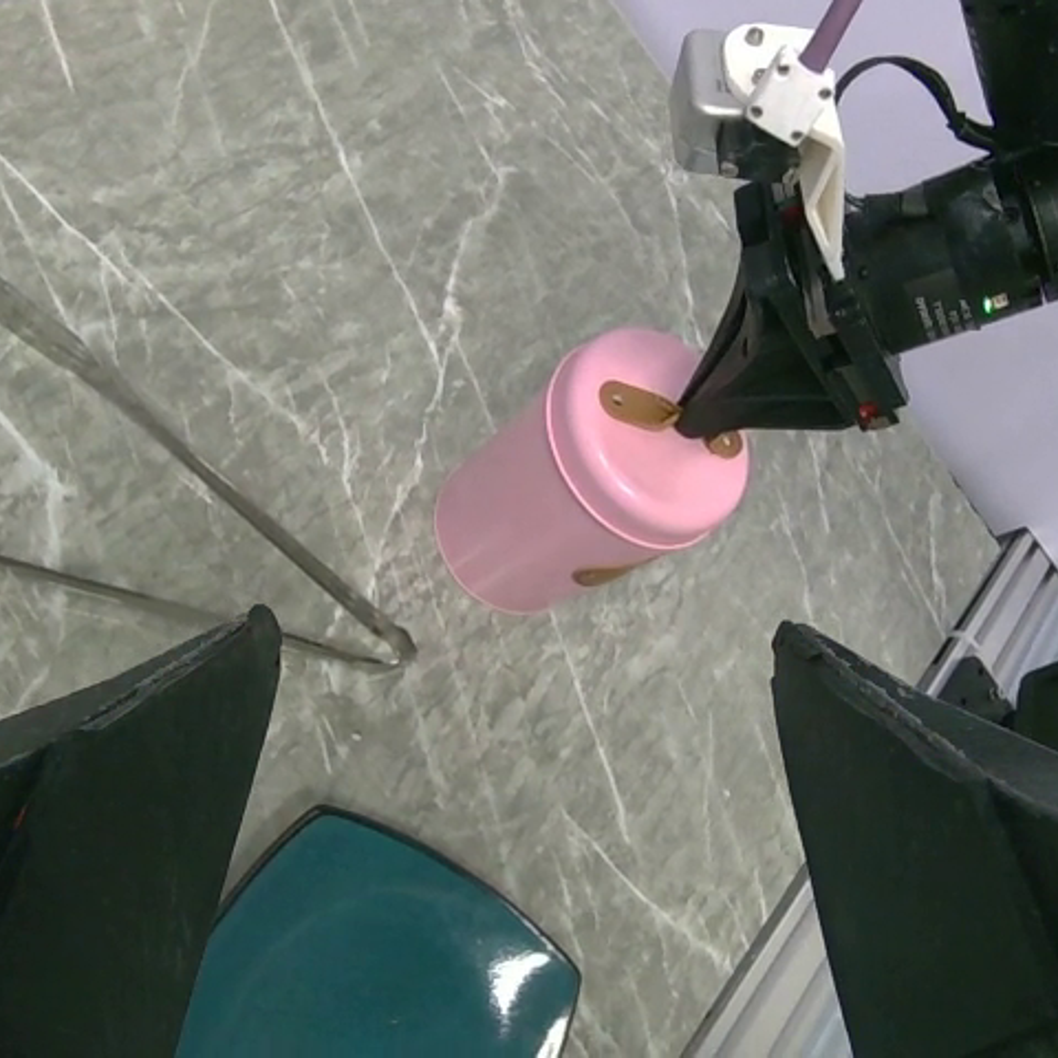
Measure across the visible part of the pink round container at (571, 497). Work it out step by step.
Real span ~ 9.2 cm
Edges: (540, 397), (629, 567)
Span in pixels = sqrt((629 - 540)**2 + (567 - 397)**2) = 192 px
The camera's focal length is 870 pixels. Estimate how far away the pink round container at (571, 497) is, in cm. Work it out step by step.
Distance from the camera = focal length * real span / span in pixels = 870 * 9.2 / 192 = 41.7 cm
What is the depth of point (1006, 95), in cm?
26.1
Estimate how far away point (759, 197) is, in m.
0.311
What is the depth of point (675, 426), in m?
0.405
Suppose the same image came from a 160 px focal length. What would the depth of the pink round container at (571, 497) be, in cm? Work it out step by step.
Distance from the camera = focal length * real span / span in pixels = 160 * 9.2 / 192 = 7.7 cm
